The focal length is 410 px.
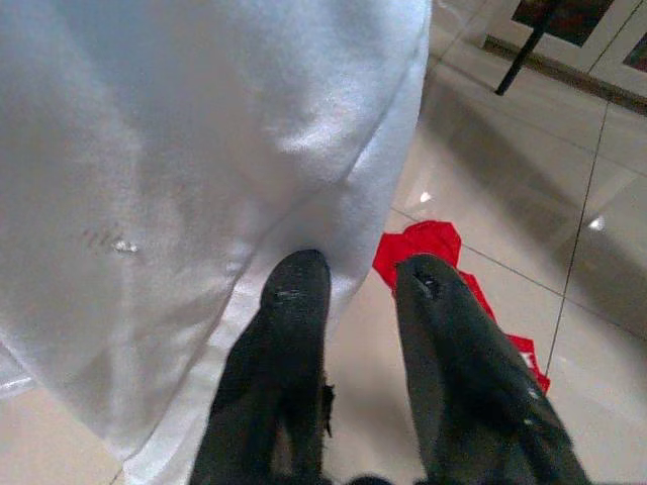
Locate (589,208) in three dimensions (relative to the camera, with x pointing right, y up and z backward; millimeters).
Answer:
(660, 87, -992)

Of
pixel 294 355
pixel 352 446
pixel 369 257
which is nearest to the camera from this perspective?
pixel 294 355

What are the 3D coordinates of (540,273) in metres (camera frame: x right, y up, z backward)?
(0.491, -0.068, -0.911)

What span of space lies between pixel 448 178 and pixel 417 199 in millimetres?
105

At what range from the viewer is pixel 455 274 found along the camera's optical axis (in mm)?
82

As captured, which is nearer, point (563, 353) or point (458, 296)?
point (458, 296)

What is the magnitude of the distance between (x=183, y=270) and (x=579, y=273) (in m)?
1.04

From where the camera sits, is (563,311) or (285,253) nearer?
(285,253)

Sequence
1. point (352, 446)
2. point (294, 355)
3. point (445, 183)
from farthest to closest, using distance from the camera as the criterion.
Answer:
1. point (445, 183)
2. point (352, 446)
3. point (294, 355)

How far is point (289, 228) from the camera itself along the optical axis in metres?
0.10

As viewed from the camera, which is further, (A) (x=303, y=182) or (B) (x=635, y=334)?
(B) (x=635, y=334)

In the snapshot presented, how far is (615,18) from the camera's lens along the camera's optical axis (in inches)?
42.75

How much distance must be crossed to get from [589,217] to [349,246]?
3.604ft

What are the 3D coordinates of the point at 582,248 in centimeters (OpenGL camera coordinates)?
(61.4, -1.1, -94.9)

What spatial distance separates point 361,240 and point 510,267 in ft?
2.99

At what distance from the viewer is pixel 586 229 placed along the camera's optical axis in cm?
96.8

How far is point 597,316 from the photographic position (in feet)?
2.92

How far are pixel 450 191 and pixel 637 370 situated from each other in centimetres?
55.2

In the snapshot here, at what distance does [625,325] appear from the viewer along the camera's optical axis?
2.912 feet

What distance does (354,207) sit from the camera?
8.9 centimetres

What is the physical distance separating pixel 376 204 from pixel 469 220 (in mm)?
910

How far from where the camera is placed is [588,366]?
0.85 metres

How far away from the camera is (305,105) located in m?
0.07
